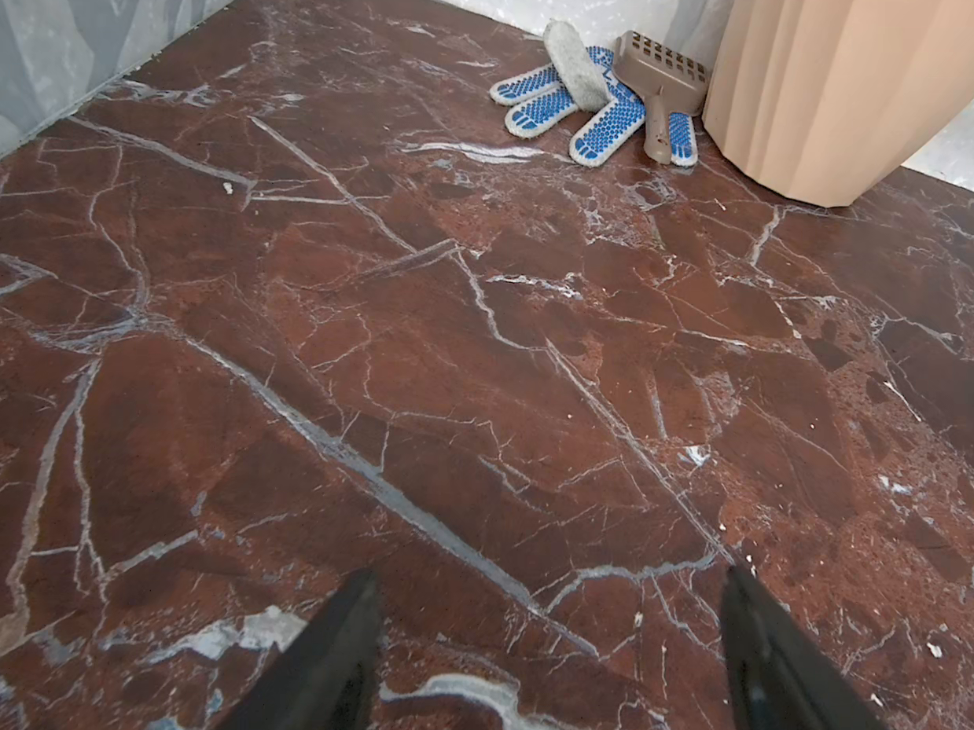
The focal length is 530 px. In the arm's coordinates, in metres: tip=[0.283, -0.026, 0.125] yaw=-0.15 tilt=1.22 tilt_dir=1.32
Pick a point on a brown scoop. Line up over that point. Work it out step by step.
Brown scoop: pixel (663, 75)
Spot straight below the gripper: (452, 702)
Gap right in the image ≈ 0.127 m
Gap up in the image ≈ 0.402 m
Image right, in the arm's axes = (cos(yaw), sin(yaw)) = (cos(-0.15), sin(-0.15)) = (0.989, -0.149)
Image up, in the arm's axes = (-sin(yaw), cos(yaw)) = (0.149, 0.989)
Move = gap right * image right + gap up * image up = 0.127 * (0.989, -0.149) + 0.402 * (0.149, 0.989) = (0.186, 0.379) m
New position = tip + move = (0.283, -0.026) + (0.186, 0.379) = (0.469, 0.353) m
Distance to move = sqrt(0.186^2 + 0.379^2) = 0.422 m
Lined up before the move (within 0.02 m)? 0.422 >= 0.02, so no
